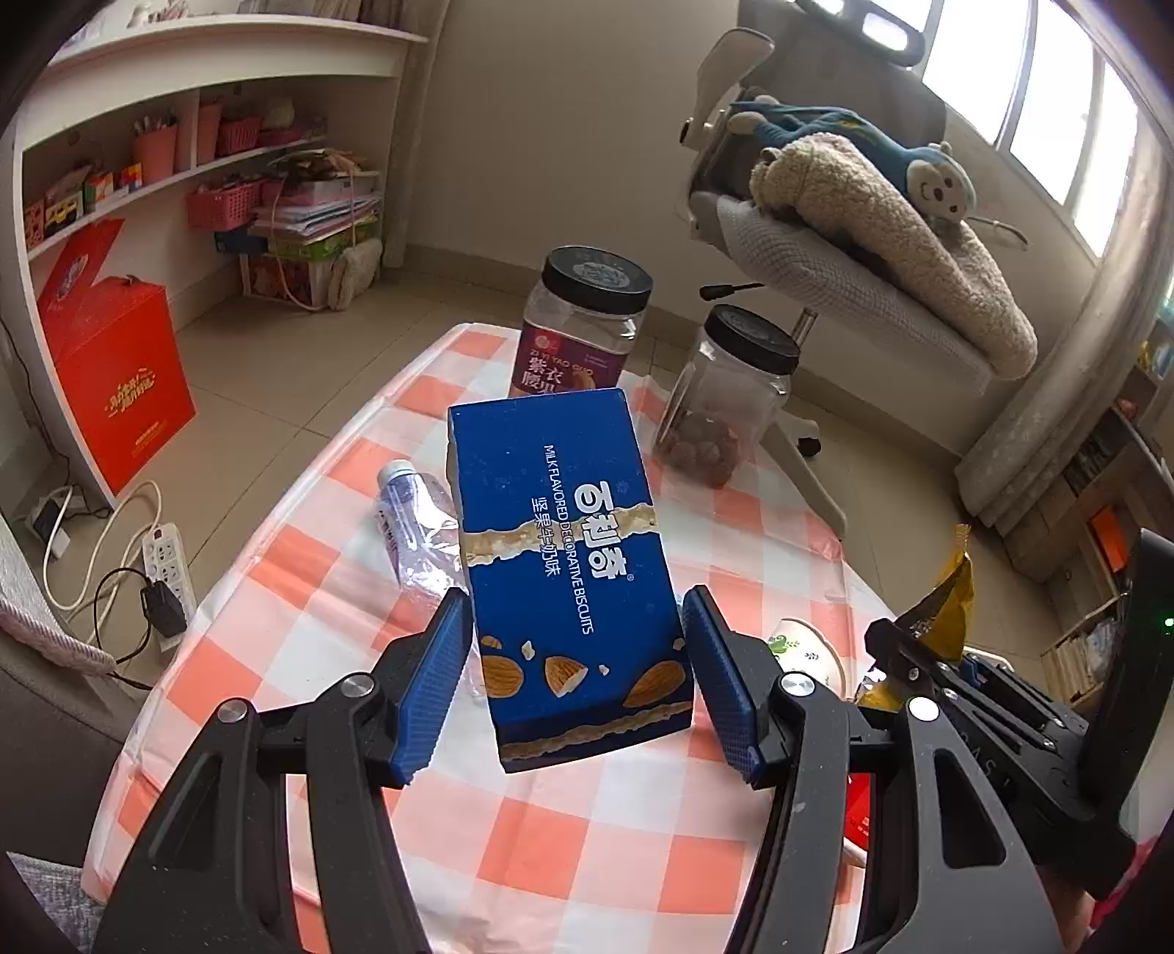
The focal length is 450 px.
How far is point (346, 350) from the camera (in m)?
0.898
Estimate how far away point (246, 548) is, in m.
0.272
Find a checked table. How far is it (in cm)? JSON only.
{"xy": [587, 866], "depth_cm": 19.5}
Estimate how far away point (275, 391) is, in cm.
75.6
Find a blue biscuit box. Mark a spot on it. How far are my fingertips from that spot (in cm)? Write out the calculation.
Where the fingertips would meet: at (577, 603), depth ≈ 13.1 cm
Blue biscuit box: at (565, 558), depth ≈ 11.6 cm
Forward = object depth − fingertip depth = 11.6 − 13.1 = -1.5 cm
Right of the fingertips ≈ -0.3 cm
Down from the fingertips ≈ -1.6 cm
Straight-line distance = √(forward² + right² + down²) = √((-1.5)² + (-0.3)² + (-1.6)²) = 2.2 cm
